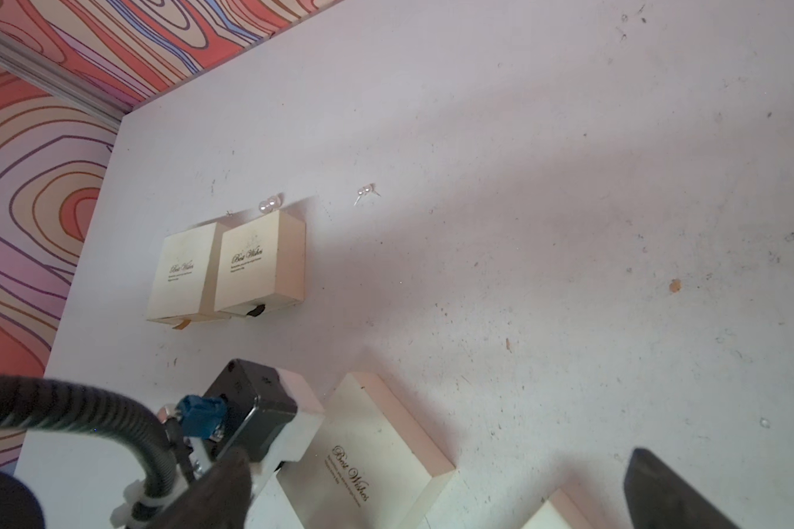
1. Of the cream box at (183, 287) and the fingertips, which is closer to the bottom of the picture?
the fingertips
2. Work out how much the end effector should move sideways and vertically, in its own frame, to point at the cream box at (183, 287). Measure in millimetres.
266 millimetres to the left / 130 millimetres down
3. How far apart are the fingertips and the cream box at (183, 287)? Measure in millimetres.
410 millimetres
